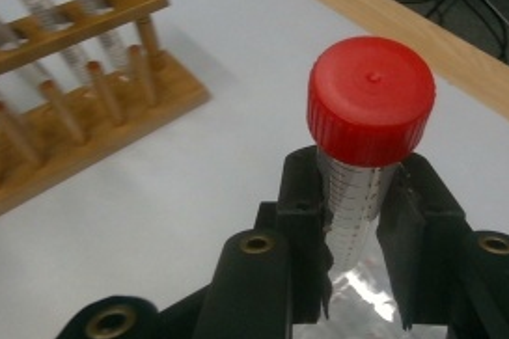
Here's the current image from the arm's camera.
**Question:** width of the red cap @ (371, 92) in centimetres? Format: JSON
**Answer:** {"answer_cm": 1.8}

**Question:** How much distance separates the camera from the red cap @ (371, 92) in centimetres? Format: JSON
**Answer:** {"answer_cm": 5.8}

